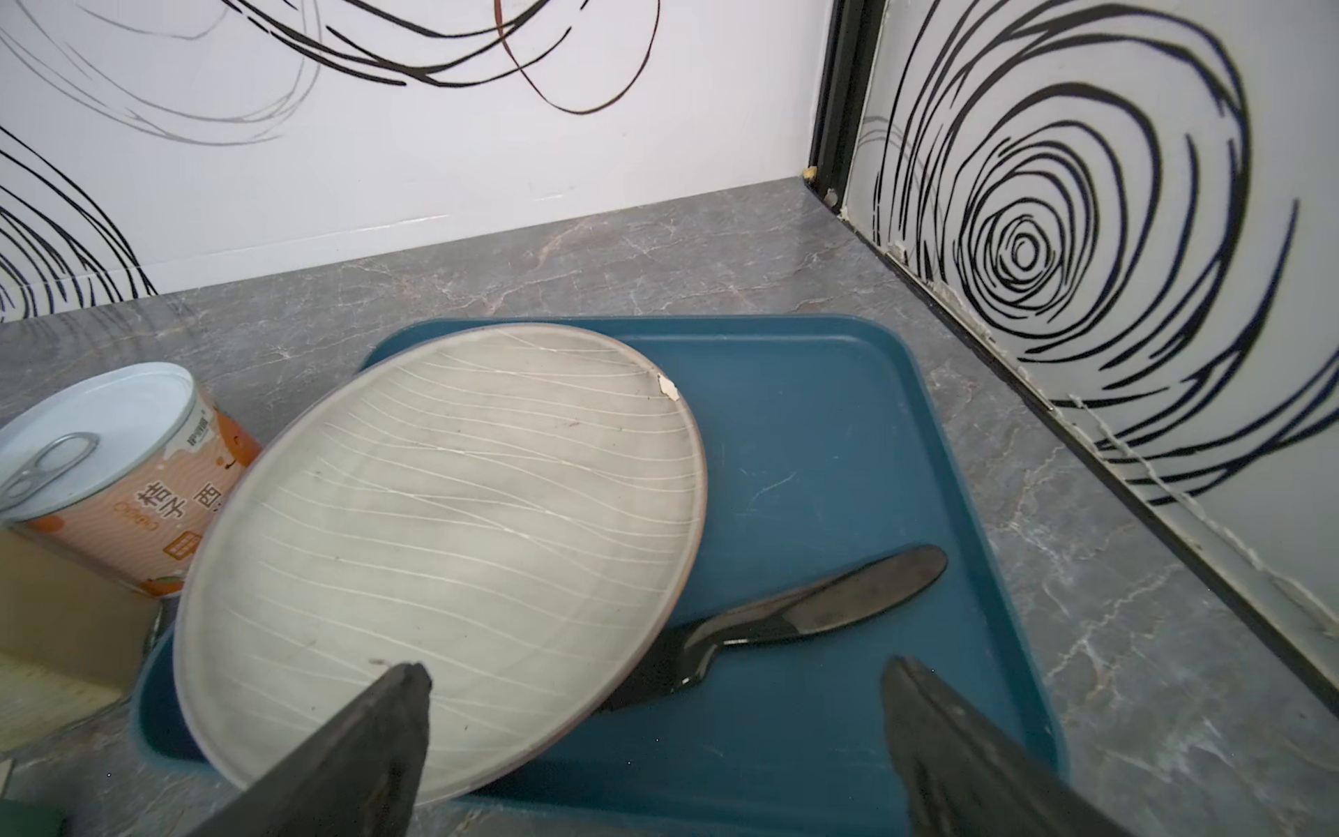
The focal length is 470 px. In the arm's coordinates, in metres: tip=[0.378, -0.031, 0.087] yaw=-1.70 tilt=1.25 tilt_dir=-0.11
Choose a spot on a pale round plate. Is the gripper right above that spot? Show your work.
Pale round plate: at (462, 524)
Spot straight below the gripper: (667, 768)
Offset right in the image ≈ -0.087 m
Offset up in the image ≈ 0.080 m
Image right, in the arm's axes = (cos(yaw), sin(yaw)) = (cos(-1.70), sin(-1.70)) = (-0.129, -0.992)
Image up, in the arm's axes = (-sin(yaw), cos(yaw)) = (0.992, -0.129)
Move = offset right * image right + offset up * image up = -0.087 * (-0.129, -0.992) + 0.080 * (0.992, -0.129) = (0.091, 0.076) m
Target = tip + move = (0.378, -0.031) + (0.091, 0.076) = (0.469, 0.045) m
Length of the move = sqrt(0.091^2 + 0.076^2) = 0.119 m
Lined up (within 0.02 m)? 0.119 >= 0.02, so no
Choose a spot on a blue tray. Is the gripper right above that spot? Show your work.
Blue tray: at (760, 754)
Spot straight below the gripper: (667, 768)
Offset right in the image ≈ 0.029 m
Offset up in the image ≈ 0.004 m
Image right, in the arm's axes = (cos(yaw), sin(yaw)) = (cos(-1.70), sin(-1.70)) = (-0.129, -0.992)
Image up, in the arm's axes = (-sin(yaw), cos(yaw)) = (0.992, -0.129)
Move = offset right * image right + offset up * image up = 0.029 * (-0.129, -0.992) + 0.004 * (0.992, -0.129) = (0.000, -0.029) m
Target = tip + move = (0.378, -0.031) + (0.000, -0.029) = (0.378, -0.060) m
Length of the move = sqrt(0.000^2 + (-0.029)^2) = 0.029 m
Lined up (within 0.02 m)? 0.029 >= 0.02, so no
